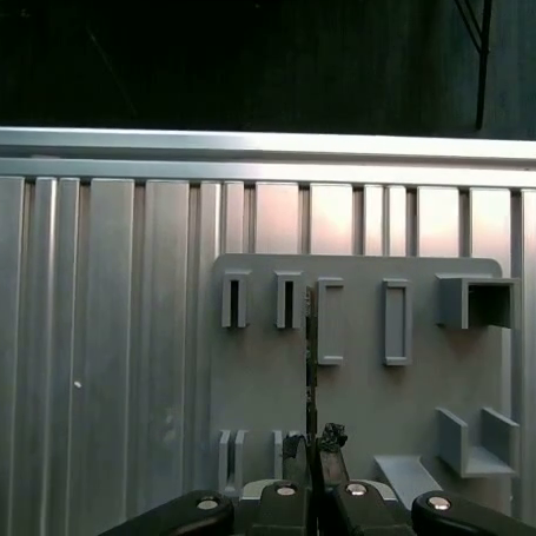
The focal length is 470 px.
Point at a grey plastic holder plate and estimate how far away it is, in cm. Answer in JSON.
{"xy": [392, 365], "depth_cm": 33.1}
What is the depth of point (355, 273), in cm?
33.3
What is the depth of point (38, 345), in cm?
32.9
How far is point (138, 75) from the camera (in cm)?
115.9
